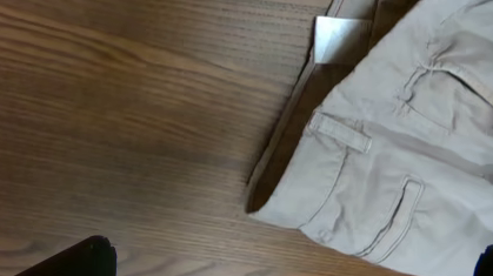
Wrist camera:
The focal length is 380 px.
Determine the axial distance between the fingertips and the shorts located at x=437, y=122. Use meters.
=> That'd be 0.189 meters.
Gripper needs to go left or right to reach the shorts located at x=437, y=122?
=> I'm going with right.
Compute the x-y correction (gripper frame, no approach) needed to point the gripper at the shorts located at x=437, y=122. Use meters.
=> Shift 0.106 meters to the right and 0.054 meters down.
